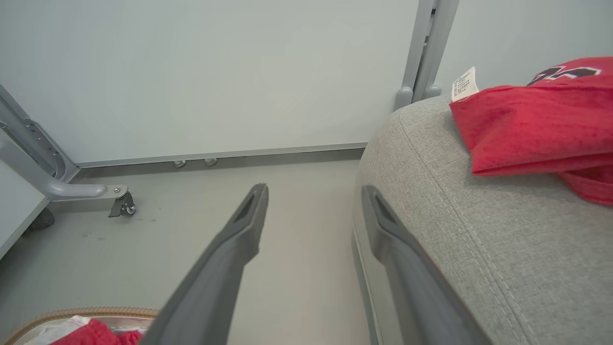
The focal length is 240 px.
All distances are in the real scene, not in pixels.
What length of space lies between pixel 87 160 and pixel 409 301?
0.906m

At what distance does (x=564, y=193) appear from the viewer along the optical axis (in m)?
0.164

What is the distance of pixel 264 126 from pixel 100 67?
380 mm

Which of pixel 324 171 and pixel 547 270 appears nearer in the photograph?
pixel 547 270

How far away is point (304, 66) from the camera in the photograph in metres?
0.519

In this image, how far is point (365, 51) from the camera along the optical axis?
502mm

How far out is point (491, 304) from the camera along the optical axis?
0.479 feet

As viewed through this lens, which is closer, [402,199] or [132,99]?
[402,199]

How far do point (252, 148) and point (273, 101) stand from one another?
16.0cm

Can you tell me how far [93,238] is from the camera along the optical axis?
0.577 m

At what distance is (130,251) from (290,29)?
0.619m

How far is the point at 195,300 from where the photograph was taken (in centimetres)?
5.9

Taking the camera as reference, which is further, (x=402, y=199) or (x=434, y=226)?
(x=402, y=199)

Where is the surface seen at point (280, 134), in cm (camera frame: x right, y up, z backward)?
(-7.0, 10.0, -63.8)

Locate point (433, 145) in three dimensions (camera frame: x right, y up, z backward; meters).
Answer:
(0.133, 0.027, -0.243)

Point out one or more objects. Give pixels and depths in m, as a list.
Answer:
- seat [503,229]: 0.165 m
- white wall panel [215,72]: 0.519 m

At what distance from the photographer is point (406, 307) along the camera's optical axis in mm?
64

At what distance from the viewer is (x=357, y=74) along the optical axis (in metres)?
0.534
